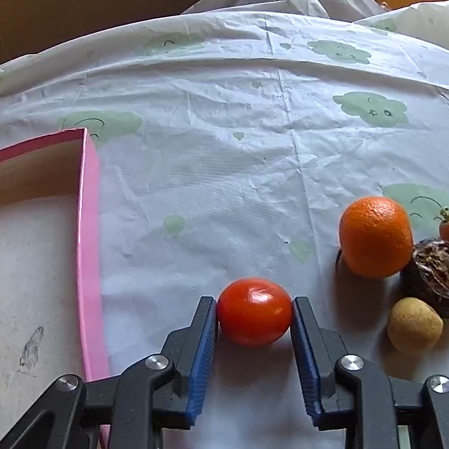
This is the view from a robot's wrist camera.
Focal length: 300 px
Which way across the photo must the pink box at [89, 226] be dragged so that it reaches the tomato at [254, 312]? Answer right or left. -> right
Is the width of the tomato at [254, 312] under 50 millimeters? Return a boolean. -> True
To reach the tomato at [254, 312] in this image, which way should the pink box at [89, 226] go vertically? -> down
